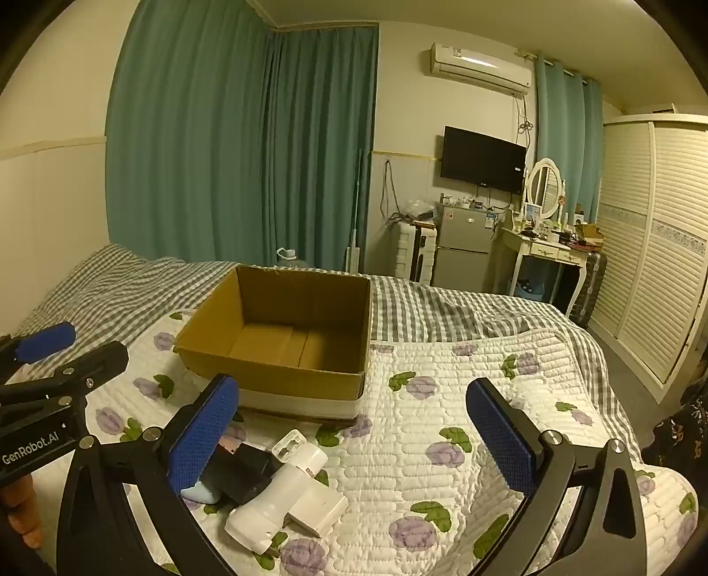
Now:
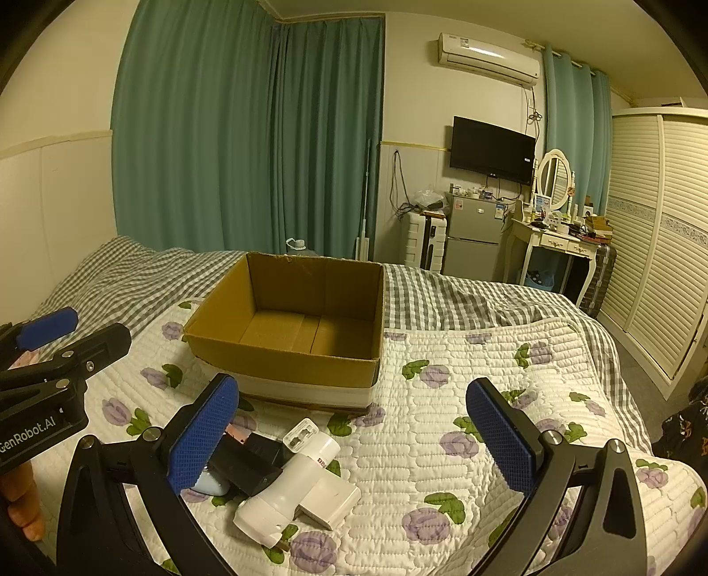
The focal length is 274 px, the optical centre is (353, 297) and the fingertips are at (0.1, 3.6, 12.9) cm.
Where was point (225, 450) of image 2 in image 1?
[216, 460]
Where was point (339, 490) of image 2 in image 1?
[327, 499]
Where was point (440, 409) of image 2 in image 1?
[427, 420]
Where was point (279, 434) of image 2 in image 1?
[268, 444]
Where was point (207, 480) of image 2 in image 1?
[199, 488]
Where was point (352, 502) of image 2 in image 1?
[339, 510]
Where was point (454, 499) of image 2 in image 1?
[440, 508]
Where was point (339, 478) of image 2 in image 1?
[327, 487]
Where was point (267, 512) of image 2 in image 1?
[257, 520]
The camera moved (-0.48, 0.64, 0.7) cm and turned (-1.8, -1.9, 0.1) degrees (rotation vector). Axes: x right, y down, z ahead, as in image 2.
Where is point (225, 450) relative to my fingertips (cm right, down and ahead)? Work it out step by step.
Same point in image 1: (216, 460)
Lens distortion: too large to triangulate
Depth by eye ≈ 21.2 cm
Right of the camera ≈ -12.3 cm
Down from the camera ≈ 14.7 cm
From the fingertips = (right, down, depth) − fingertips = (-12.3, 14.7, 21.2) − (0.1, 3.6, 12.9) = (-12.4, 11.1, 8.3) cm
Between the fingers? no
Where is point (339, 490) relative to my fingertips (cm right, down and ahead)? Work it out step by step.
Same point in image 1: (327, 499)
Lens distortion: too large to triangulate
Depth by eye ≈ 21.6 cm
Right of the camera ≈ -1.4 cm
Down from the camera ≈ 18.6 cm
From the fingertips = (right, down, depth) − fingertips = (-1.4, 18.6, 21.6) − (0.1, 3.6, 12.9) = (-1.5, 15.0, 8.7) cm
Between the fingers? no
